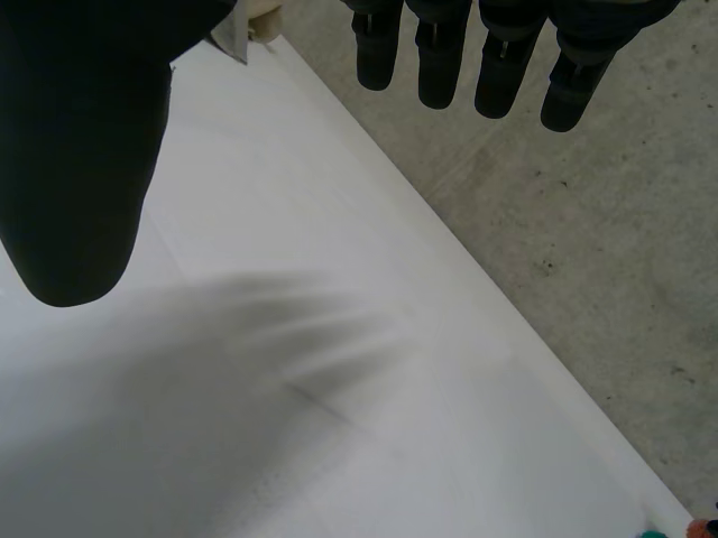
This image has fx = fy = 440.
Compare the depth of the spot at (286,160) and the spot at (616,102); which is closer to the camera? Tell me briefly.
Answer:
The spot at (286,160) is closer to the camera.
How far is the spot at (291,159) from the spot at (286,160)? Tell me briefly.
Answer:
Around 12 mm.
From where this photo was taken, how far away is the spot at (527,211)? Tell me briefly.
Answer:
It's about 648 mm away.
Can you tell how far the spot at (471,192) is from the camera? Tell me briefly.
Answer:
It's about 691 mm away.
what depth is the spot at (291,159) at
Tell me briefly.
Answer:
That's 422 mm.
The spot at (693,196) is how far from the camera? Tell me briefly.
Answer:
About 545 mm.
